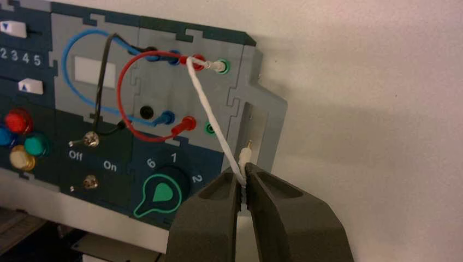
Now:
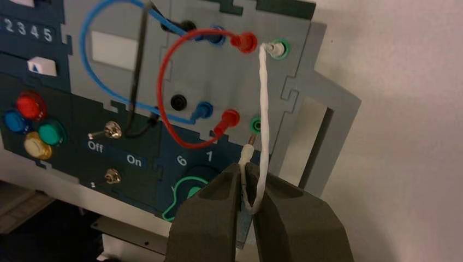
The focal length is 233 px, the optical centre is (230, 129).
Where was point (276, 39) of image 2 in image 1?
[219, 59]
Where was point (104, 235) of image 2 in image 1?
[84, 256]
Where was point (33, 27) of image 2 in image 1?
[25, 54]
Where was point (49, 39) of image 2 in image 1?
[38, 64]
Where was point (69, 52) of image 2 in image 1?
[55, 74]
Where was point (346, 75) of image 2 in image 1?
[290, 88]
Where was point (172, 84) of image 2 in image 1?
[141, 98]
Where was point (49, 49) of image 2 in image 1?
[38, 72]
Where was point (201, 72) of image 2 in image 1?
[164, 87]
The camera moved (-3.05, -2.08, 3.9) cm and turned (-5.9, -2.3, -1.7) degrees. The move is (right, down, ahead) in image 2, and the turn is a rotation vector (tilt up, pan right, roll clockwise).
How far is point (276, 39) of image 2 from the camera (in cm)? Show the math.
Same point in image 1: (219, 59)
Lens distortion: small
Corrected for the turn = (219, 59) rotated by (5.9, 2.3, 1.7) degrees = (231, 32)
Parallax in x = 231 - 276 = -45 px
Pixels from centre = 231 - 230 = 1 px
Depth = (focal length × move right - pixels from centre × move ahead) / parallax = (233 × (-3.05) - 1 × 3.9) / (-45) = (-710.65 - 3.9) / (-45) = -714.55 / (-45) = 15.9 cm
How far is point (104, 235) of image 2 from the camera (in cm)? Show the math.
Same point in image 1: (84, 256)
Lens distortion: small
Corrected for the turn = (84, 256) rotated by (5.9, 2.3, 1.7) degrees = (100, 220)
Parallax in y = 220 - 235 = -15 px
Pixels from centre = 220 - 129 = 91 px
Depth = (focal length × move down - pixels from centre × move ahead) / parallax = (233 × (-2.08) - 91 × 3.9) / (-15) = (-484.64 - 354.9) / (-15) = -839.54 / (-15) = 56.0 cm
